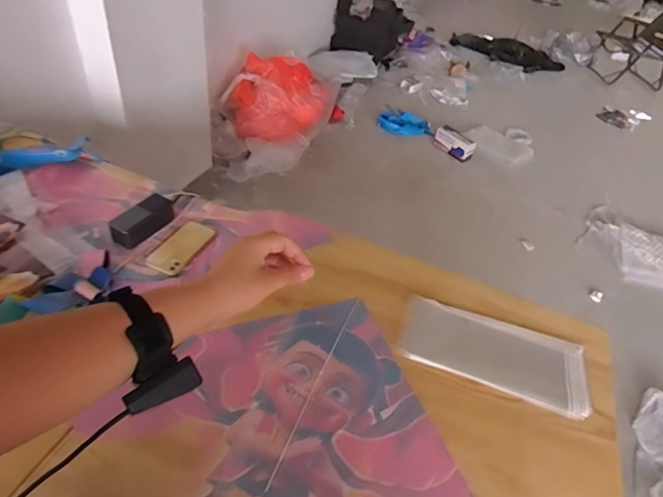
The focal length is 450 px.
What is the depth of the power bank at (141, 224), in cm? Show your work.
Edge pixels: (113, 240), (172, 201)
Real span ≈ 15.2 cm
Span in pixels = √((172 - 113)² + (240 - 201)²) = 71 px
Distance = focal length × real span / span in pixels = 450 × 15.2 / 71 = 96.3 cm
